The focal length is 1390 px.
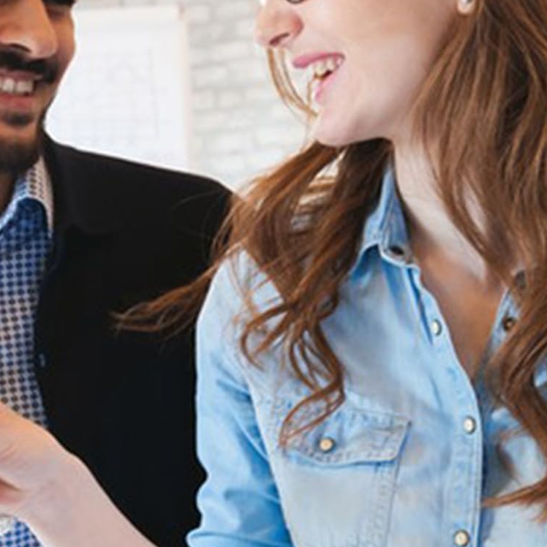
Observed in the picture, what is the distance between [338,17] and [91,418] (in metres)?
0.52

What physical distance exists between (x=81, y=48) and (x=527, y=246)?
4.07 meters

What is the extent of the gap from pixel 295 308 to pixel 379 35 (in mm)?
276

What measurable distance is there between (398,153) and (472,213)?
0.32ft

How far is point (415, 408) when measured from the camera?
1.29m

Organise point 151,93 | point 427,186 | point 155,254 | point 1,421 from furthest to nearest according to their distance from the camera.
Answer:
point 151,93, point 155,254, point 427,186, point 1,421

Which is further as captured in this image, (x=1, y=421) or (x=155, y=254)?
(x=155, y=254)

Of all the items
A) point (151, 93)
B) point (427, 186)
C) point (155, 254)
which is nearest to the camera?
point (427, 186)

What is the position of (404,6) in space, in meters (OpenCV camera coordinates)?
(0.12, -0.25, 1.30)

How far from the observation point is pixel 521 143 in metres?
1.31

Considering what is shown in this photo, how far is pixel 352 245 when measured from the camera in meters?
1.40

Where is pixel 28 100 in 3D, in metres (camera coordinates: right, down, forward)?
(-0.27, -0.19, 1.53)

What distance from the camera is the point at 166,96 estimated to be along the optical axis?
16.6 ft

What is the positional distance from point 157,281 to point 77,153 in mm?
215

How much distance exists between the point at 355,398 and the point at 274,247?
208mm

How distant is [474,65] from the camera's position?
1294 mm

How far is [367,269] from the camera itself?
1.38 m

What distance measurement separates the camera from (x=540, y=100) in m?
1.30

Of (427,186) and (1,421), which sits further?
(427,186)

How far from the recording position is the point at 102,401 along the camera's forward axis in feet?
4.97

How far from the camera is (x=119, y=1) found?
6538mm

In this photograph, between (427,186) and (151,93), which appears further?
(151,93)

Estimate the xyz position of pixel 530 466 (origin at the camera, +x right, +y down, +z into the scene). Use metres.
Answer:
(0.22, 0.17, 1.25)
